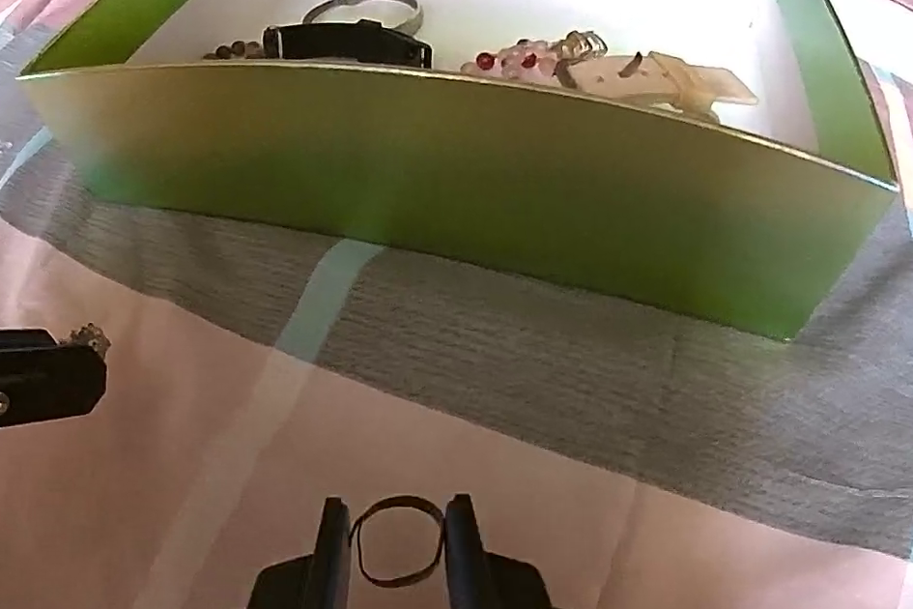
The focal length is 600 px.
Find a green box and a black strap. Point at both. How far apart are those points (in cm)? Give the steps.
Green box: at (676, 213), depth ≈ 13.2 cm
Black strap: at (397, 501), depth ≈ 15.1 cm
Difference in the image plane ≈ 10.0 cm
Depth difference = 15.1 - 13.2 = 1.9 cm
Distance = sqrt(difference in the image plane^2 + depth difference^2) = sqrt(10.0^2 + 1.9^2) = 10.2 cm
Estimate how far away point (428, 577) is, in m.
0.14
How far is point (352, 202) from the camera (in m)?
0.17
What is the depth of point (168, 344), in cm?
18.3
